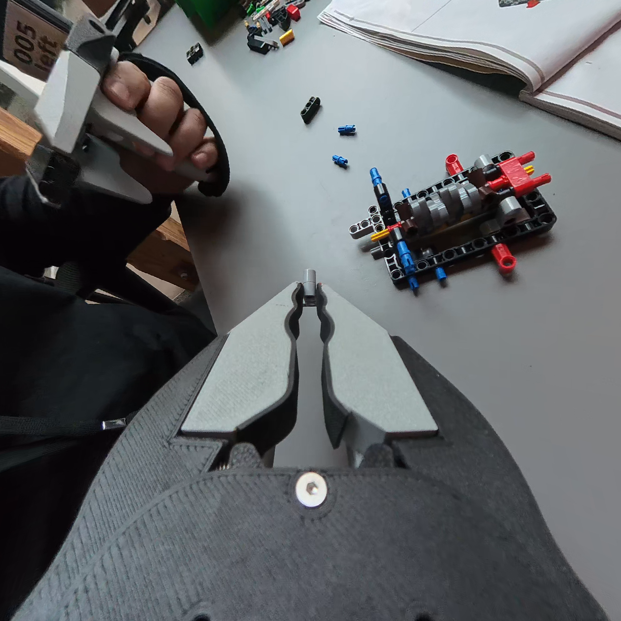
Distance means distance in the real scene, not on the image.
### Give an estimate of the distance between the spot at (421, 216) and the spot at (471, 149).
roughly 7.8 cm

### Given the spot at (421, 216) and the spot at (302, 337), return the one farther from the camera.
the spot at (302, 337)

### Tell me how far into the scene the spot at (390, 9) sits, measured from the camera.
roughly 24.2 cm

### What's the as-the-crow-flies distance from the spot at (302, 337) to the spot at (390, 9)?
roughly 31.4 cm

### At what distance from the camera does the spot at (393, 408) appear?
roughly 7.0 cm

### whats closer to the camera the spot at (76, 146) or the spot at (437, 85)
the spot at (76, 146)

